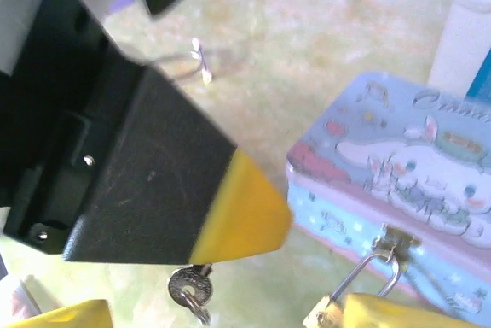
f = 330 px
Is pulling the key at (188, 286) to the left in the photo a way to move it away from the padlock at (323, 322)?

yes

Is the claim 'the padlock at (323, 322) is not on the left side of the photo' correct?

yes

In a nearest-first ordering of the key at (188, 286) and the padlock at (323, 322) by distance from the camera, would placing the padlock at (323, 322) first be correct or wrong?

wrong

